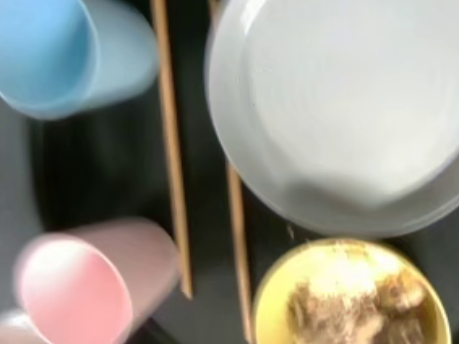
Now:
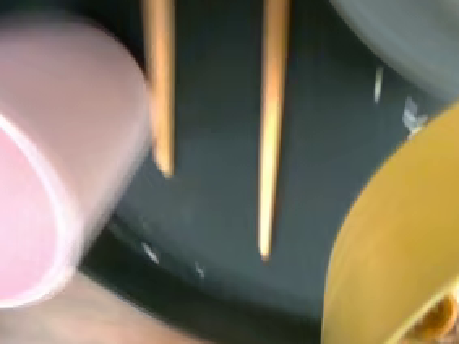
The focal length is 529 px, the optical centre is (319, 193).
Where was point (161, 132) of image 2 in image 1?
[184, 273]
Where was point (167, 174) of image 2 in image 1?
[189, 297]
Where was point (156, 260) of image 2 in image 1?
out of view
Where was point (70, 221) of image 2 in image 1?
[129, 304]
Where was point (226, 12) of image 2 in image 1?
[212, 205]
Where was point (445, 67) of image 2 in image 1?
[321, 217]
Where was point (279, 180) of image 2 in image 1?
[250, 294]
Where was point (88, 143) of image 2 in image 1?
[140, 270]
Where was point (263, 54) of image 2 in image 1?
[232, 223]
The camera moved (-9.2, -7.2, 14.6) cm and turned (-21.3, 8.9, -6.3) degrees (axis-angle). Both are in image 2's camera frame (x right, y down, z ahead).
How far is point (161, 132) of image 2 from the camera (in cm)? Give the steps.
Same point in image 1: (184, 273)
Lens distortion: small
Without the rotation = (184, 273) rotated by (21.3, -8.9, 6.3) degrees = (90, 51)
Parallax in y = 51 - 132 = -81 px
Pixels from centre = 51 - 193 = -142 px
Depth = (focal length × move down - pixels from centre × move ahead) / parallax = (529 × (-7.2) - (-142) × 14.6) / (-81) = (-3808.8 - (-2073.2)) / (-81) = -1735.6 / (-81) = 21.4 cm
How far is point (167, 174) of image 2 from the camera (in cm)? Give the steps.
Same point in image 1: (189, 297)
Lens distortion: small
Without the rotation = (189, 297) rotated by (21.3, -8.9, 6.3) degrees = (96, 78)
Parallax in y = 78 - 174 = -96 px
Pixels from centre = 78 - 193 = -115 px
Depth = (focal length × move down - pixels from centre × move ahead) / parallax = (529 × (-7.2) - (-115) × 14.6) / (-96) = (-3808.8 - (-1679)) / (-96) = -2129.8 / (-96) = 22.2 cm
